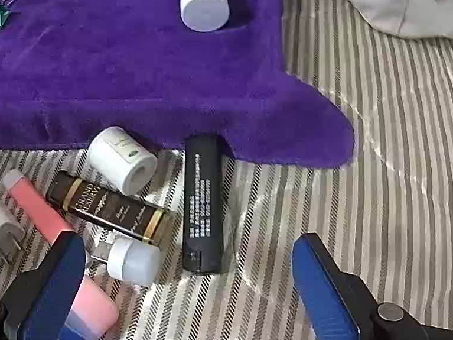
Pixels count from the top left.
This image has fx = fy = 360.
Dragging the mouse pointer from the white jar to the black cylinder at pixel [203, 203] in this image, which way would it move, left or right? right
If you number the objects in this photo along a horizontal line so that the pink tube at pixel [39, 209] gets a larger number than the USB night light, do you start counting from the left or right? right
If the USB night light got shoved toward the black cylinder at pixel [203, 203], would it move to the right from the camera's view? yes
Should someone behind the camera, looking the same way, grab the brown gold-banded tube at pixel [111, 211] with their left or right hand if they want to reach across their body? right
